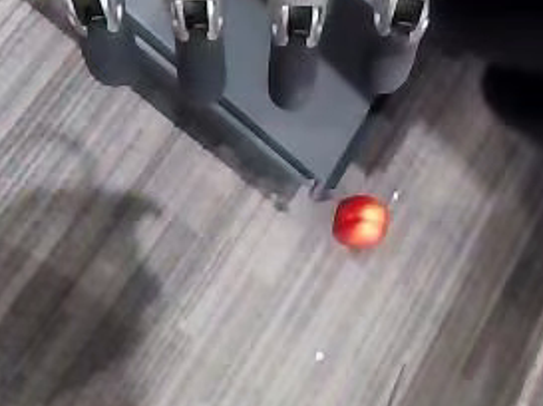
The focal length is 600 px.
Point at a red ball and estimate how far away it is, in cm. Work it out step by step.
Position in the image: (359, 219)
Edges: (333, 222), (388, 222)
Size in pixels = 388 - 333 = 55 px
True size: about 6.6 cm
Distance from the camera = focal length * true size / size in pixels = 600 * 6.6 / 55 = 72.0 cm
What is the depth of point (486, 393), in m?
0.855
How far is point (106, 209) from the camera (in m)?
0.642
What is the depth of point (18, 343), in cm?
60.6
